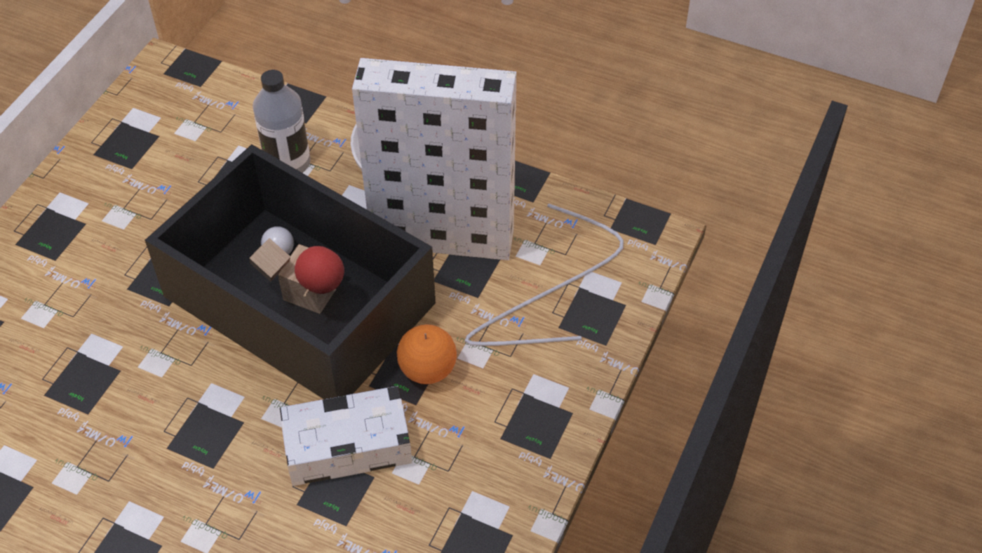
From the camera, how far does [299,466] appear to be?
1534 millimetres

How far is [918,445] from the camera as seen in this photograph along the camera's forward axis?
2.35 metres

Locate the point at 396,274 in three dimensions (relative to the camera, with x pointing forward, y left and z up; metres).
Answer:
(1.607, 0.116, 0.002)

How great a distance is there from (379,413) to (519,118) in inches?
54.44

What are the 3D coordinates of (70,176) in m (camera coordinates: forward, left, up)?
(1.865, 0.598, 0.142)

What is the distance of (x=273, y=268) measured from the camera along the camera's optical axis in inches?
65.24

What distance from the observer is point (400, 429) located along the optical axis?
155.6 cm

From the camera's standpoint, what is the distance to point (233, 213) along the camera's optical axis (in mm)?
1763

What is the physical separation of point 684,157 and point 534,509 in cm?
137.8

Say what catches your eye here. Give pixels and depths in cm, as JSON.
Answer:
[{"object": "bottle", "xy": [281, 121], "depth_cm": 177.2}, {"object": "block", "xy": [269, 260], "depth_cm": 165.8}]

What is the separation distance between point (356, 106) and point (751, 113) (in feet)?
4.85

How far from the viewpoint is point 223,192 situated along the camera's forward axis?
171.8cm

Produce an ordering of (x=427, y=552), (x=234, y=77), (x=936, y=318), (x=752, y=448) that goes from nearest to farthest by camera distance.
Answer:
(x=427, y=552), (x=234, y=77), (x=752, y=448), (x=936, y=318)

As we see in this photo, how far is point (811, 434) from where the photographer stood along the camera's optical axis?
93.08 inches

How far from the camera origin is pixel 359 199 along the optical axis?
1.84 m

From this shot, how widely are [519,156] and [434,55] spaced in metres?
0.36

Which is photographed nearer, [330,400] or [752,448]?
[330,400]

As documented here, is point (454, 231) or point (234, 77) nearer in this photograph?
point (454, 231)
